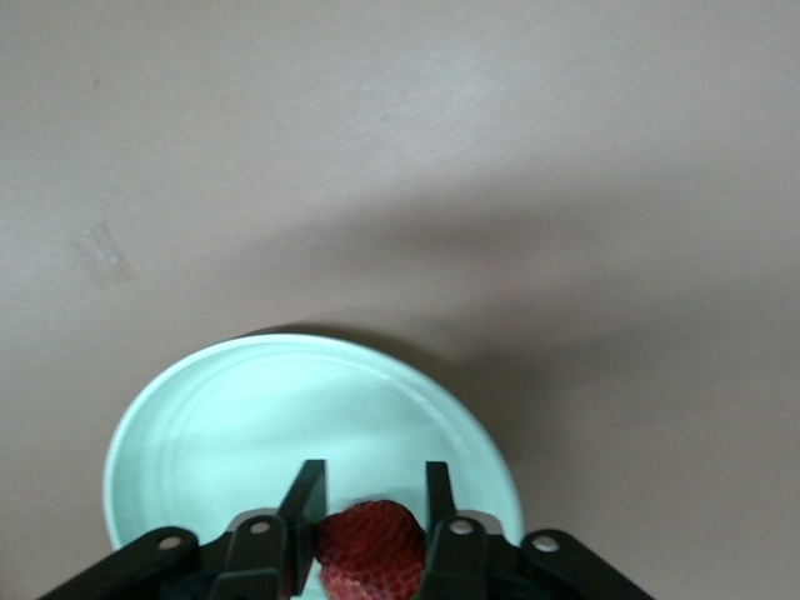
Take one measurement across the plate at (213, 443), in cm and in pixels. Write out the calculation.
True size ≈ 17.0 cm
Opposite edges: (112, 441), (489, 436)
Apparent size = √((489 - 112)² + (441 - 436)²) = 377 px
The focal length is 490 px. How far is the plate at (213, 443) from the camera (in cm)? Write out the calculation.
Depth = focal length × true size / apparent size = 490 × 17.0 / 377 = 22.1 cm
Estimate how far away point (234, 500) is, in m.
0.249
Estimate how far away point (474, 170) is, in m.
0.203
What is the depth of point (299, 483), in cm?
14.3
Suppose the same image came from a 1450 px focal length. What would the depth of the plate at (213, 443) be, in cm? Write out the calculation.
Depth = focal length × true size / apparent size = 1450 × 17.0 / 377 = 65.4 cm
